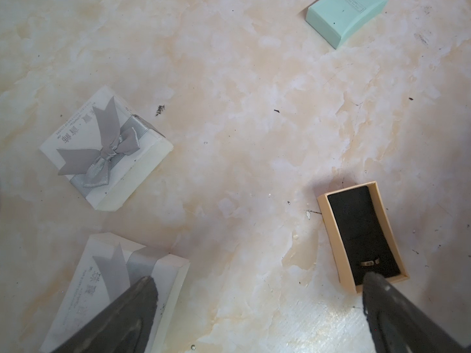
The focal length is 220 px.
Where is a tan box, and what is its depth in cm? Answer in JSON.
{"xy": [357, 225], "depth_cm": 19.3}
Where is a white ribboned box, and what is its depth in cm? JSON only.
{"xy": [76, 135], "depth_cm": 18.0}
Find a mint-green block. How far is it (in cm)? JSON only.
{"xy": [355, 1], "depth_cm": 24.4}
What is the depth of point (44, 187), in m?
0.206
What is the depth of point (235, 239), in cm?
20.1
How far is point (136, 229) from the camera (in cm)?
20.0
